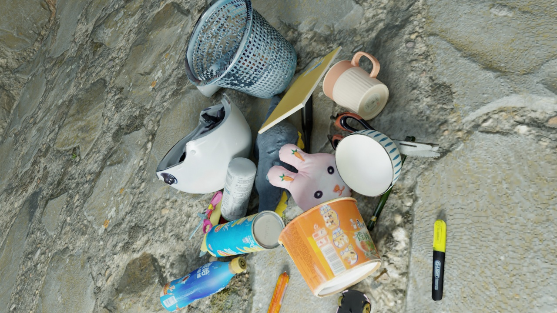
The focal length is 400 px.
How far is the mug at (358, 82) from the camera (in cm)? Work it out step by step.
Edges: (331, 66), (384, 106)
Actual size across the view ≈ 12.9 cm
Size in pixels = √((384 - 331)² + (106 - 66)²) = 66 px
Depth = focal length · actual size / size in pixels = 400 · 12.9 / 66 = 78.2 cm
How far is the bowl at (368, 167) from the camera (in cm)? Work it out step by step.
Edges: (369, 129), (369, 196)
Actual size across the view ≈ 11.7 cm
Size in pixels = 196 - 129 = 67 px
Depth = focal length · actual size / size in pixels = 400 · 11.7 / 67 = 69.9 cm
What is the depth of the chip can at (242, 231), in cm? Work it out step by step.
Edges: (202, 241), (284, 227)
Actual size across the view ≈ 16.2 cm
Size in pixels = √((284 - 202)² + (241 - 227)²) = 83 px
Depth = focal length · actual size / size in pixels = 400 · 16.2 / 83 = 78.1 cm
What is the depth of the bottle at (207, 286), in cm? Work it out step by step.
Edges: (161, 303), (246, 261)
Actual size across the view ≈ 20.2 cm
Size in pixels = √((246 - 161)² + (303 - 261)²) = 95 px
Depth = focal length · actual size / size in pixels = 400 · 20.2 / 95 = 85.1 cm
